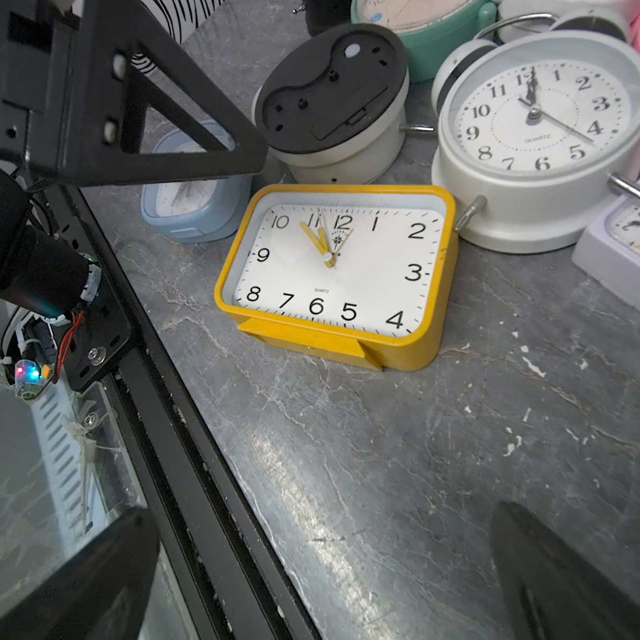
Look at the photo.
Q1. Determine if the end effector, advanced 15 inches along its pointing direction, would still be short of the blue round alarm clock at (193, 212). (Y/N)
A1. N

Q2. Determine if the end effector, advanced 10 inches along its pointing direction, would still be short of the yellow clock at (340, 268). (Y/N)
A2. N

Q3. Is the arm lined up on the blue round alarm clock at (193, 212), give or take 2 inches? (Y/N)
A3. N

